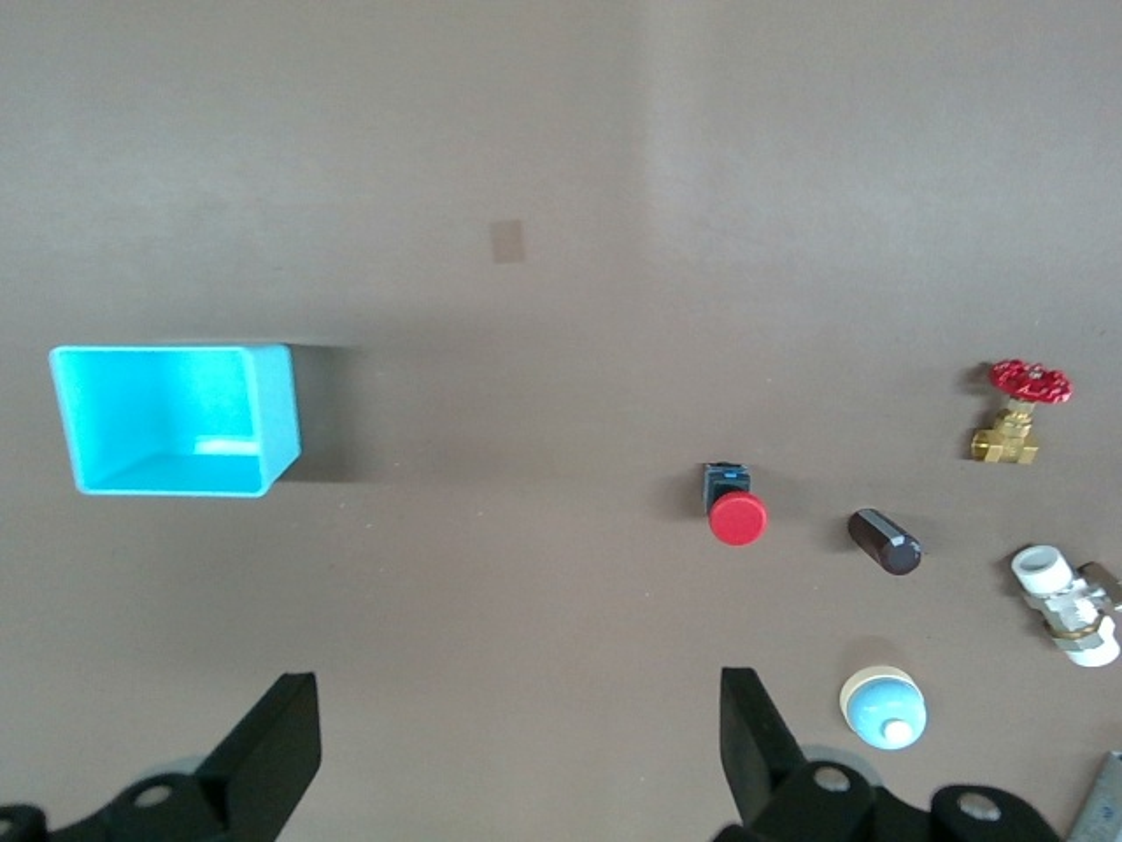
Is the statement that the cyan square bin @ 188,421 outsizes the red button @ 738,516 in real life untrue?
Answer: no
If the red button @ 738,516 were laid flat and centered on top of the cyan square bin @ 188,421, would it overhang the edges?
Answer: no
The red button @ 738,516 should sit in the middle of the final image. Adding canvas is not allowed, only trimming: which side, right or left?
Answer: left
